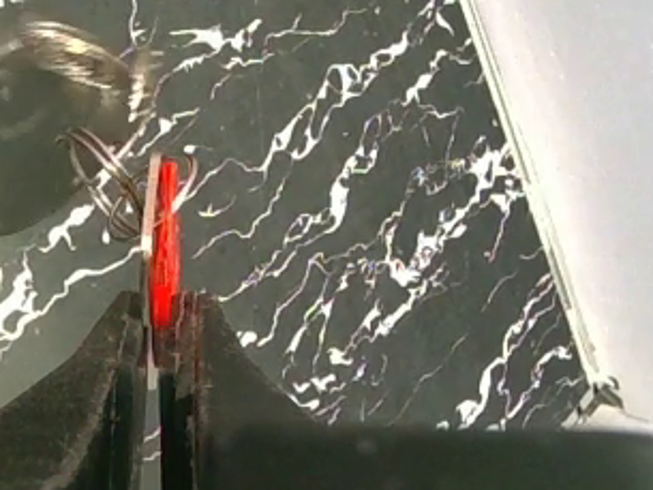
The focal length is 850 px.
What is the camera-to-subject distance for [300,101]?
20.51 inches

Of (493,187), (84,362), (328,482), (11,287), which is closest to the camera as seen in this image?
(328,482)

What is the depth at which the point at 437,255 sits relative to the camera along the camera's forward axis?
0.63 metres

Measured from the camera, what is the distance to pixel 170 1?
0.45m

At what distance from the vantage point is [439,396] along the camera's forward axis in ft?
2.12

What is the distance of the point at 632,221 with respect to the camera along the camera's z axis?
696mm

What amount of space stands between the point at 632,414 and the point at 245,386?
0.80 m

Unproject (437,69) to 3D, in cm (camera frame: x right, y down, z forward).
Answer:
(7.7, -12.5, 60.8)

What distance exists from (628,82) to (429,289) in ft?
0.66

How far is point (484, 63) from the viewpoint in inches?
25.32

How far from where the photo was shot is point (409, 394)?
0.62 meters

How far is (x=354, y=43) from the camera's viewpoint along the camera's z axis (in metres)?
0.55

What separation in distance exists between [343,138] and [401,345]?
15.8cm

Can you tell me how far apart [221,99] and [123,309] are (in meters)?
0.36

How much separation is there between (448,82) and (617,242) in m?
0.21

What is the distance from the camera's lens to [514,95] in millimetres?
665

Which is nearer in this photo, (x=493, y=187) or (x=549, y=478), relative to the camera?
(x=549, y=478)

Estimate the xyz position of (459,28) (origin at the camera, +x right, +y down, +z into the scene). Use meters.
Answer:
(0.094, -0.156, 0.618)

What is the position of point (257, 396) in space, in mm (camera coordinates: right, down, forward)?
(-8, 17, 94)

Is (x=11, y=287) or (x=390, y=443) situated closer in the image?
(x=390, y=443)

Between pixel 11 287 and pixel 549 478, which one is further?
pixel 11 287

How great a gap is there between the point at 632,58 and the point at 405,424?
0.985 ft

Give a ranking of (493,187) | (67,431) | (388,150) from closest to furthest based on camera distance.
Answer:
(67,431) < (388,150) < (493,187)
